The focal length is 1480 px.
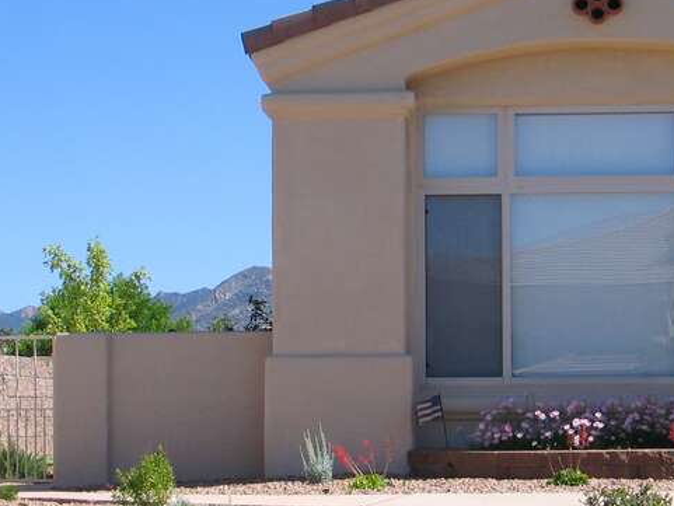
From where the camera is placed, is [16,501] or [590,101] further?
[590,101]

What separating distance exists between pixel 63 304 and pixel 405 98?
29592 millimetres

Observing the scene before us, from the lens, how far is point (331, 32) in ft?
46.5

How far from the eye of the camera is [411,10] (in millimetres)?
14146

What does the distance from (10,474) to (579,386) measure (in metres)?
6.12

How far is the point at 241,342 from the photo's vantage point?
14.7m

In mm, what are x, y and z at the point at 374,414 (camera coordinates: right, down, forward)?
(357, 1520, 13894)

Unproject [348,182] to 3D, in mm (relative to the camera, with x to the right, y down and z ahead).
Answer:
(109, -660, 14126)

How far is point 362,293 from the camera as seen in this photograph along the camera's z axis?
14064 mm

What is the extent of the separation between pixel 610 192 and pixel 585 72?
1.18 m

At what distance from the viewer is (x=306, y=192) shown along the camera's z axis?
46.6 ft

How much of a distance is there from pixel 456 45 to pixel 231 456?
4549mm

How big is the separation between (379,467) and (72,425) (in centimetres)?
315

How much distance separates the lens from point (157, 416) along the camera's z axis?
14693 millimetres

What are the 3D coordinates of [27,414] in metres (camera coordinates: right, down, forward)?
(-3.55, 1.85, 17.00)

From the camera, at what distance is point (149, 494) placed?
384 inches

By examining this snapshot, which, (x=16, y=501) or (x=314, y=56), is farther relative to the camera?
(x=314, y=56)

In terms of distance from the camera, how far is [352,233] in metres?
14.1

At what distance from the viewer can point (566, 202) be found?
1439cm

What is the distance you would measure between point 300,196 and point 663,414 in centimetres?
398
